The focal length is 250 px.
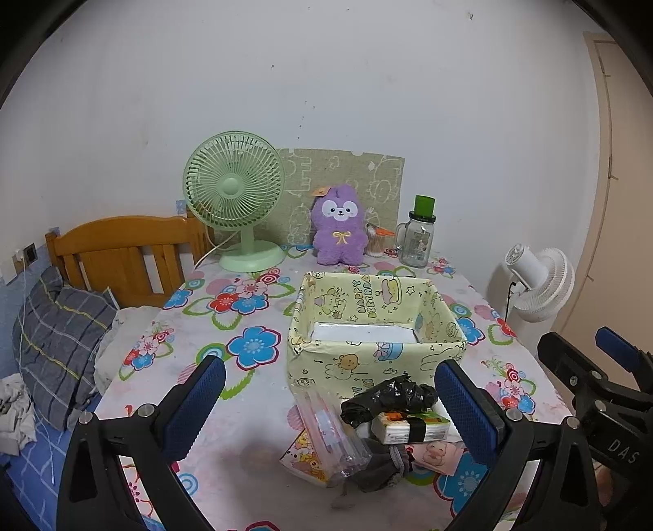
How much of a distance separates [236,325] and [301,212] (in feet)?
1.347

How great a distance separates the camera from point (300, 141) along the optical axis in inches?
23.42

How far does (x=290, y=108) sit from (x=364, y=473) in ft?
2.465

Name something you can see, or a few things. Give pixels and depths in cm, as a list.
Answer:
- tissue pack [412,427]: 20.0 cm
- yellow cartoon-print box [376,355]: 23.9 cm
- grey sock [384,470]: 17.8 cm
- crumpled black bag [388,402]: 22.4 cm
- purple plush toy [339,231]: 59.8 cm
- green desk fan [237,200]: 45.0 cm

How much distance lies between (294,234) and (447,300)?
45.9 cm

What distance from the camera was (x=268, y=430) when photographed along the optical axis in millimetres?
242

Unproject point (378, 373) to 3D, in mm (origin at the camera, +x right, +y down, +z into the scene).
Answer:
(52, 93, 254)

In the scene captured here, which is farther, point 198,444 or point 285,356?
point 285,356

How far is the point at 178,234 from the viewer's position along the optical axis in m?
0.654

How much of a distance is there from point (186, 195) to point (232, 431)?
0.445 m

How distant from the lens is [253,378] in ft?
1.008

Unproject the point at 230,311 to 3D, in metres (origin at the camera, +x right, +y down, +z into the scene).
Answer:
(-0.179, 0.046, 0.433)

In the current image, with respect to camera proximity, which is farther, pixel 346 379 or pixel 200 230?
pixel 200 230

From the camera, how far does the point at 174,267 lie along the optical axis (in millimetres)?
710

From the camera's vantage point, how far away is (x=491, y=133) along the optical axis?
0.576m

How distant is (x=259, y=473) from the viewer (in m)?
0.194

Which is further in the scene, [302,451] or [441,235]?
[441,235]

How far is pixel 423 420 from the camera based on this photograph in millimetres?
208
